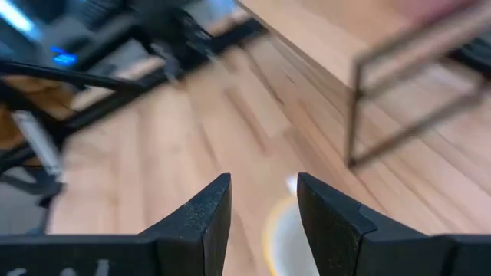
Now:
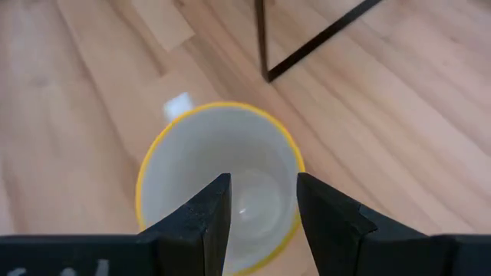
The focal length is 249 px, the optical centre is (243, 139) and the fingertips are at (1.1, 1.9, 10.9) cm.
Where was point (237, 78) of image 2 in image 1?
[325, 165]
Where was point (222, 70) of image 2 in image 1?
[313, 157]
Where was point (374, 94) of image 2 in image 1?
[442, 187]
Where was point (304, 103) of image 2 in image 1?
[382, 192]
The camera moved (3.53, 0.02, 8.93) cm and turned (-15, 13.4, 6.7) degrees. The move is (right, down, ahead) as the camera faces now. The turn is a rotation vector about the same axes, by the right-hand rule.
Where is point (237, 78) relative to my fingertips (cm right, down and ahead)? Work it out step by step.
In image 1: (325, 165)
Lens distortion: small
With the camera's turn undone = (325, 165) rotated by (15, -13.4, -6.7) degrees = (263, 93)
Shift in x = 263 - 237 = 26 px
Pixels from centre = 263 - 243 = 20 px
Depth = (focal length * move right - pixels from centre * move ahead) / shift = (249 * 3.53 - 20 * 8.93) / 26 = (878.97 - 178.6) / 26 = 700.37 / 26 = 26.9 cm
Right of the camera = (x - centre x) * depth / focal length = (237 - 243) * 26.9 / 249 = -0.6 cm
Down from the camera = (y - centre y) * depth / focal length = (78 - 139) * 26.9 / 249 = -6.6 cm
Offset = (right, down, depth) - fingertips = (-0.6, -6.6, 26.9) - (1.1, 1.9, 10.9) = (-1.7, -8.5, 16.0) cm
Is that point where the fingertips would close? no
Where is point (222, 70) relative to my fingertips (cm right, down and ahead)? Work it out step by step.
In image 1: (313, 157)
Lens distortion: small
With the camera's turn undone = (313, 157) rotated by (15, -13.4, -6.7) degrees = (251, 87)
Shift in x = 251 - 222 = 29 px
Pixels from centre = 251 - 243 = 8 px
Depth = (focal length * move right - pixels from centre * move ahead) / shift = (249 * 3.53 - 8 * 8.93) / 29 = (878.97 - 71.44) / 29 = 807.53 / 29 = 27.8 cm
Right of the camera ≈ -2.4 cm
Down from the camera ≈ -7.9 cm
Offset = (right, down, depth) - fingertips = (-2.4, -7.9, 27.8) - (1.1, 1.9, 10.9) = (-3.5, -9.8, 16.9) cm
Is that point where the fingertips would close? no
